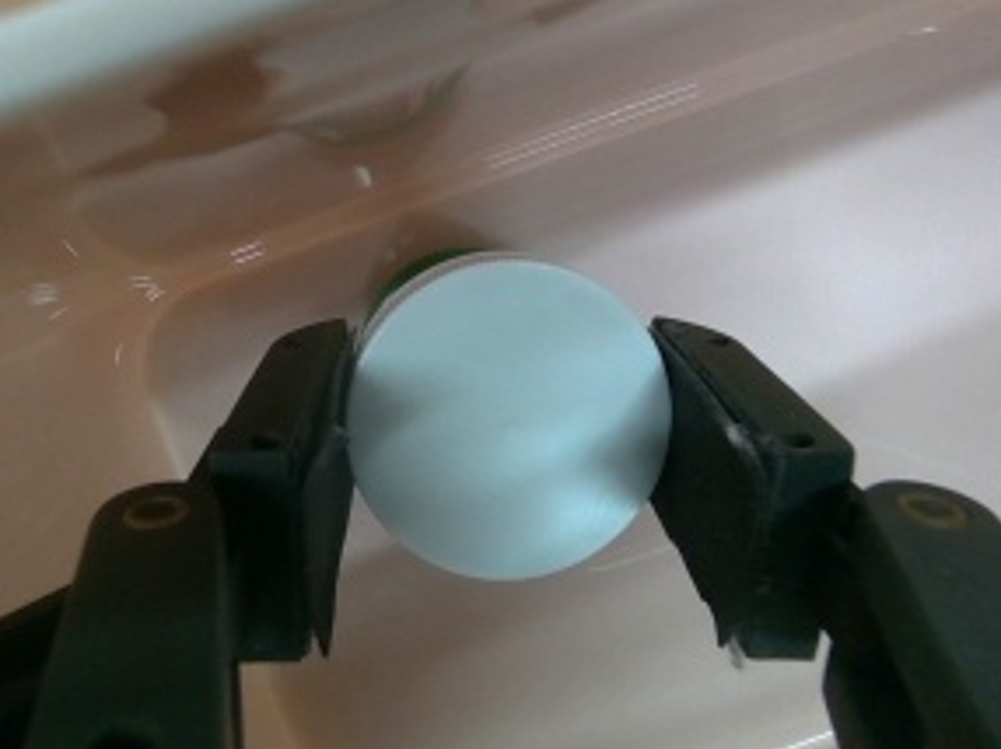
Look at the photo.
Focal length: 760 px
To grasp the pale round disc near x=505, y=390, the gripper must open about 1.5 in.
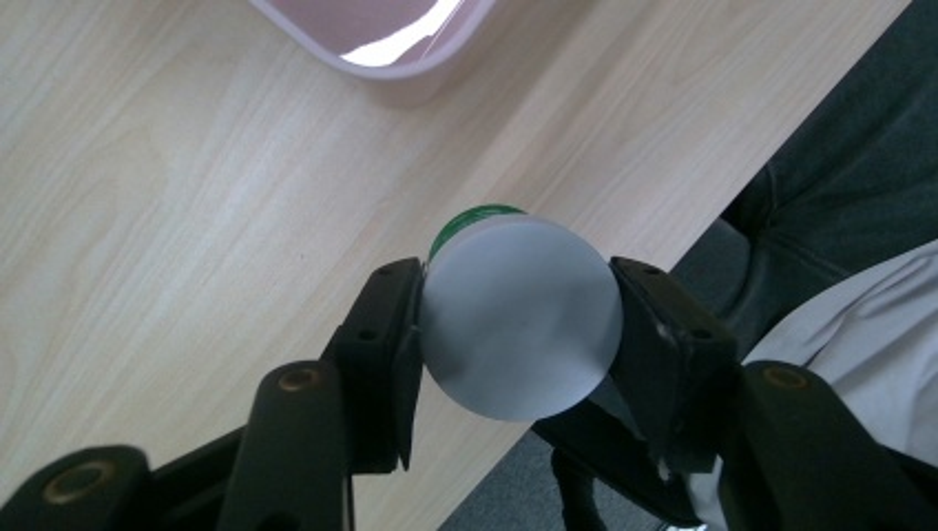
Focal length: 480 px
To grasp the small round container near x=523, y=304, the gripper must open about 1.5 in.
